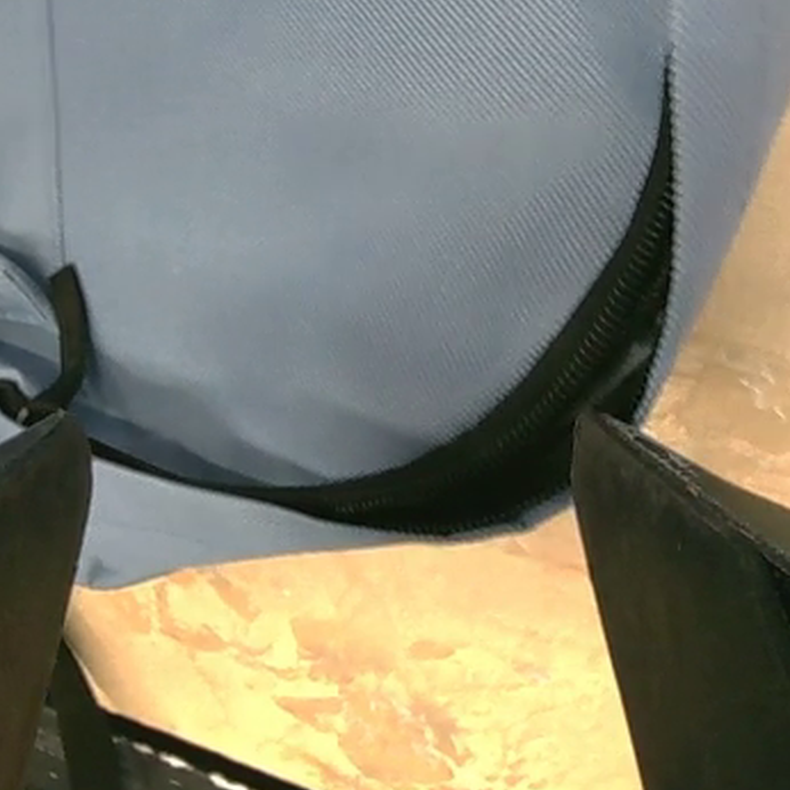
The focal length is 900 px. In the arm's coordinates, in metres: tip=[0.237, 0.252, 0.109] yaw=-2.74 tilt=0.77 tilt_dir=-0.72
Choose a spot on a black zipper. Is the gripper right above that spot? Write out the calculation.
Black zipper: at (505, 466)
Spot straight below the gripper: (423, 366)
Error right in the picture ≈ 0.022 m
Error up in the picture ≈ -0.015 m
Picture right, in the arm's axes = (cos(yaw), sin(yaw)) = (cos(-2.74), sin(-2.74)) = (-0.920, -0.391)
Picture up, in the arm's axes = (-sin(yaw), cos(yaw)) = (0.391, -0.920)
Move = error right × picture right + error up × picture up = 0.022 × (-0.920, -0.391) + (-0.015) × (0.391, -0.920) = (-0.026, 0.005) m
New position = tip + move = (0.237, 0.252) + (-0.026, 0.005) = (0.211, 0.257) m
Length of the move = √((-0.026)² + 0.005²) = 0.026 m
Lined up (within 0.02 m)? 0.026 ≥ 0.02, so no
